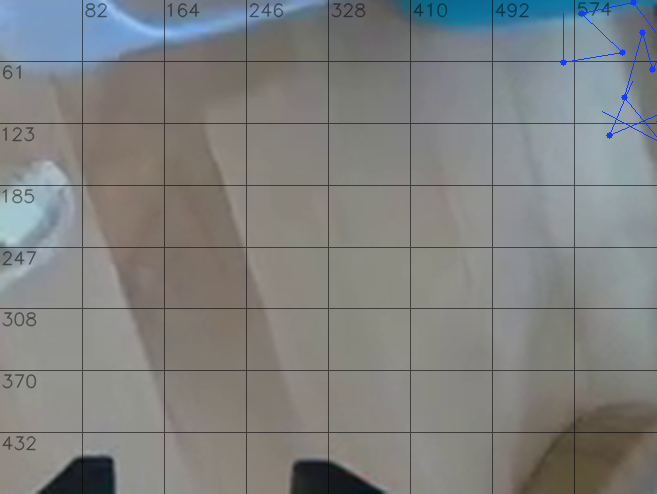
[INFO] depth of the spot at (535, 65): 17.6 inches
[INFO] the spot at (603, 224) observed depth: 18.4 inches
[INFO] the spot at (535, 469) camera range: 17.1 inches
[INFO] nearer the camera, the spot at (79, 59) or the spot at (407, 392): The spot at (79, 59)
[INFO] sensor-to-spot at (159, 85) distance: 13.3 inches
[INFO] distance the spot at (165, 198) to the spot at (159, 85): 1.4 inches
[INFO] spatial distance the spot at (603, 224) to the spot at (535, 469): 4.2 inches
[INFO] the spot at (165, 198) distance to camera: 13.2 inches
